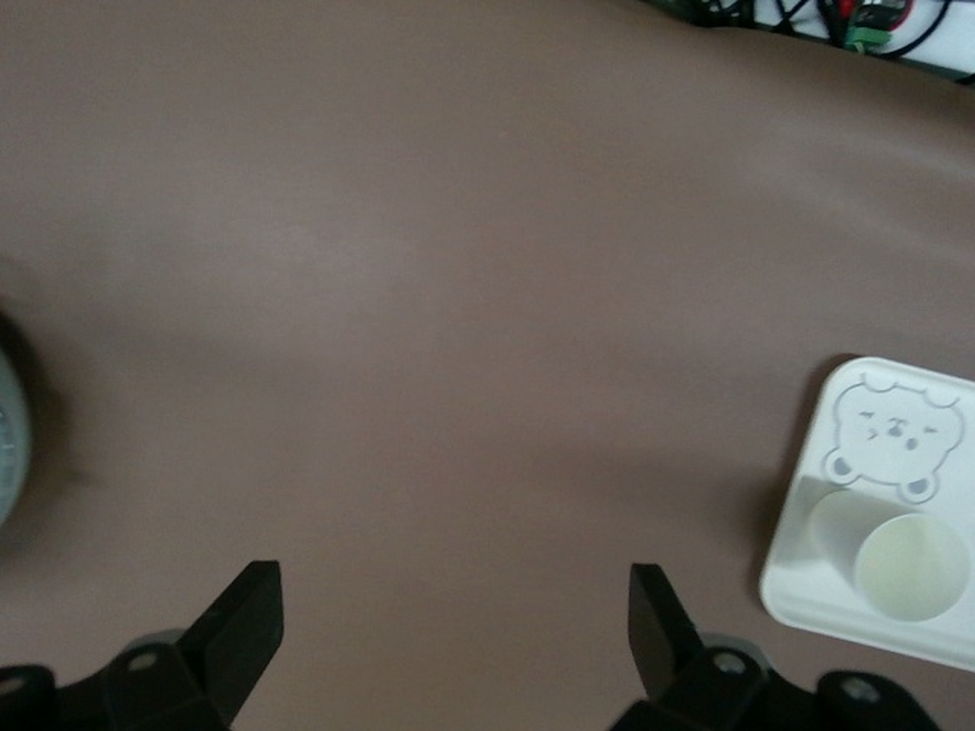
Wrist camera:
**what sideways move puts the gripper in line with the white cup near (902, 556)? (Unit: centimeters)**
right by 27.6 centimeters

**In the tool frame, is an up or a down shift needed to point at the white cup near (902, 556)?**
down

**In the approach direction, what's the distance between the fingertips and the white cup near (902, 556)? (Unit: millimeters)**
209 millimeters

